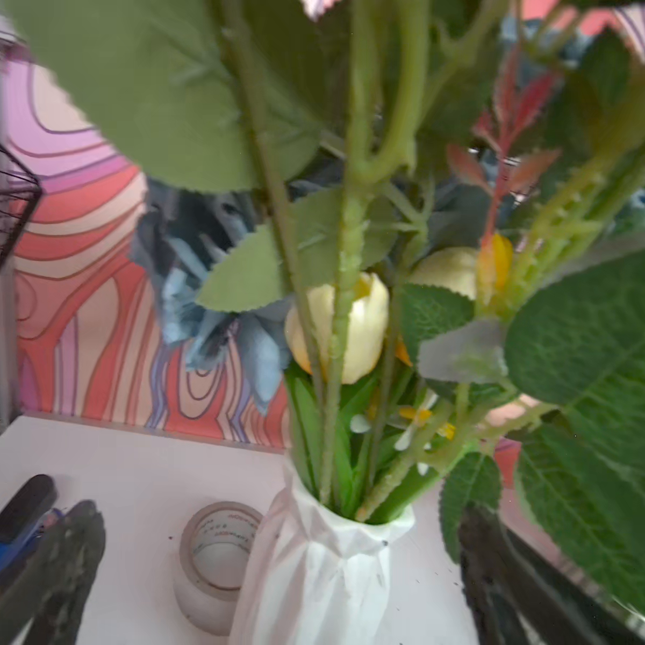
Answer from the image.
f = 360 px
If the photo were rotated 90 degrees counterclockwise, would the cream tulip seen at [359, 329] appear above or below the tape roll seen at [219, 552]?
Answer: above
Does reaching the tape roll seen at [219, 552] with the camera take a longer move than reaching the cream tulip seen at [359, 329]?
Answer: yes
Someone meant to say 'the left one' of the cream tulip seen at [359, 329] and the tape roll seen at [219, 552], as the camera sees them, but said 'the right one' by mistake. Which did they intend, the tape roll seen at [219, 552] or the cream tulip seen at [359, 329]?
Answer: the tape roll
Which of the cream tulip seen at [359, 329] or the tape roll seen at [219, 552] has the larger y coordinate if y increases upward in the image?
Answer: the cream tulip
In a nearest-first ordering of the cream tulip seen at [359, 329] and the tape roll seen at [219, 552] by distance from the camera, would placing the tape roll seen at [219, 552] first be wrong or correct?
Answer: wrong
